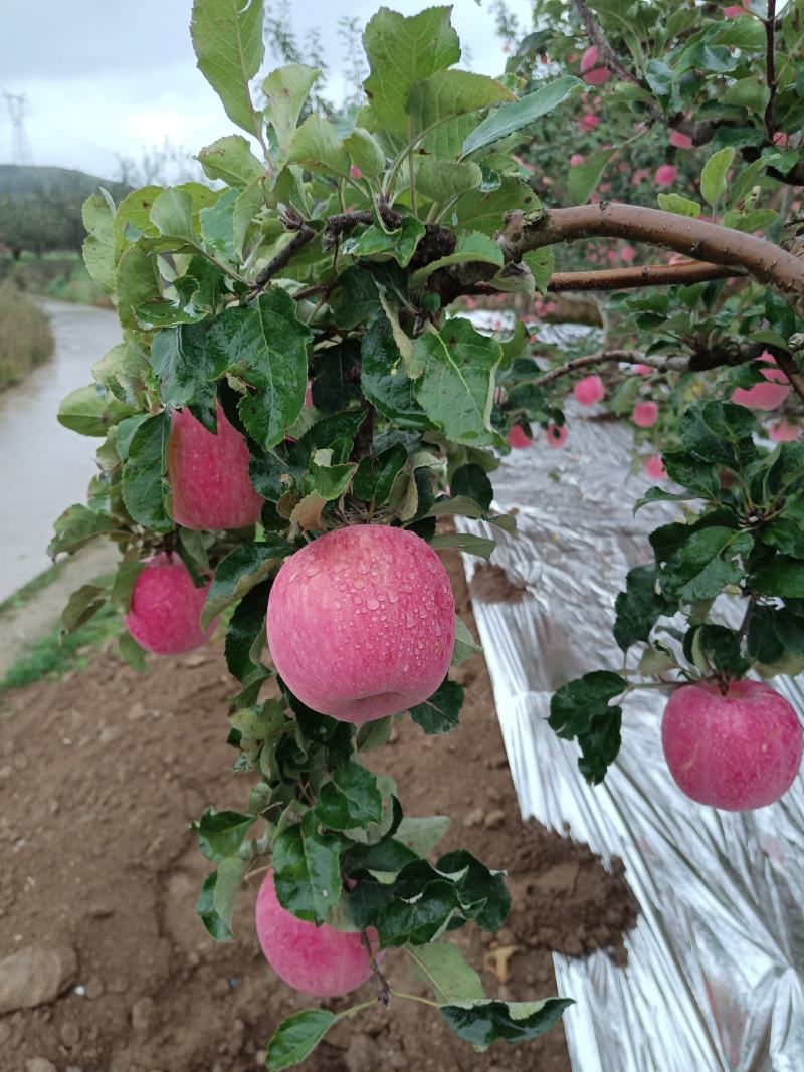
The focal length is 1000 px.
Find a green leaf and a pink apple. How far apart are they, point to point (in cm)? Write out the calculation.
Green leaf: at (265, 363), depth ~ 43.9 cm
Pink apple: at (363, 622), depth ~ 46.9 cm
Offset in the image plane ~ 12.4 cm
Depth offset = 46.9 - 43.9 = 3.0 cm
Total distance = sqrt(offset in the image plane**2 + depth offset**2) = sqrt(12.4**2 + 3.0**2) = 12.8 cm
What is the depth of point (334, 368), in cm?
52.3
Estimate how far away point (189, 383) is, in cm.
45.0
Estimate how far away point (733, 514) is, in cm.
69.2
